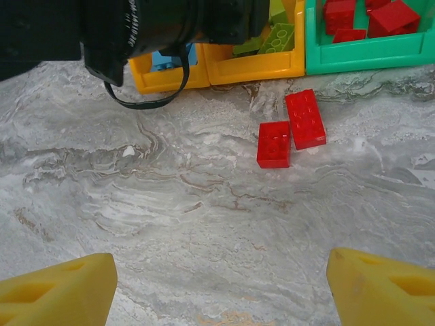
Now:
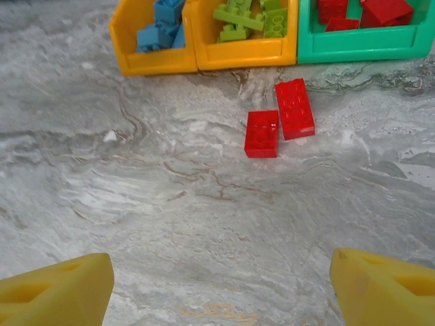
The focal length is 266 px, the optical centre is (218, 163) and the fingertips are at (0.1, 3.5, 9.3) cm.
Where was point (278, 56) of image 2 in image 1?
[287, 69]
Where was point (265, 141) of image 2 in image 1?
[277, 152]
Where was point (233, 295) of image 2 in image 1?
[250, 304]
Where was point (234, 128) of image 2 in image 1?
[246, 140]
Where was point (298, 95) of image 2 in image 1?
[308, 105]
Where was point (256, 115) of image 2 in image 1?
[267, 126]
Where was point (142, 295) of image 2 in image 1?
[162, 305]
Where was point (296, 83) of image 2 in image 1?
[305, 94]
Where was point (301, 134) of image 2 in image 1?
[312, 144]
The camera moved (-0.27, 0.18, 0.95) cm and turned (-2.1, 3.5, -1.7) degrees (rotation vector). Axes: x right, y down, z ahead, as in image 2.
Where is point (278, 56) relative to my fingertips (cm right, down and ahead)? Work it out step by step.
Match in image 1: (287, 69)
Lens distortion: small
Corrected for the turn = (287, 69) rotated by (2.1, -3.5, 1.7) degrees = (274, 61)
Shift in y = 61 - 56 = 5 px, too small to triangulate
Estimated depth ~ 29.2 cm
Right of the camera = (x - centre x) * depth / focal length = (278 - 218) * 29.2 / 266 = 6.6 cm
Down from the camera = (y - centre y) * depth / focal length = (56 - 163) * 29.2 / 266 = -11.7 cm
From the fingertips = (right, down, depth) - fingertips = (6.6, -11.7, 29.2) - (0.1, 3.5, 9.3) = (6.5, -15.2, 19.9) cm
Between the fingers? no
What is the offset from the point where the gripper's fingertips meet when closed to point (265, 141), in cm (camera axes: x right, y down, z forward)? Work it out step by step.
Match in image 1: (277, 152)
Lens distortion: small
Corrected for the turn = (277, 152) rotated by (2.1, -3.5, 1.7) degrees = (261, 144)
Shift in x = 261 - 265 = -4 px, too small to triangulate
Estimated depth ~ 27.0 cm
Right of the camera = (x - centre x) * depth / focal length = (265 - 218) * 27.0 / 266 = 4.8 cm
Down from the camera = (y - centre y) * depth / focal length = (141 - 163) * 27.0 / 266 = -2.2 cm
From the fingertips = (right, down, depth) - fingertips = (4.8, -2.2, 27.0) - (0.1, 3.5, 9.3) = (4.7, -5.7, 17.7) cm
Between the fingers? no
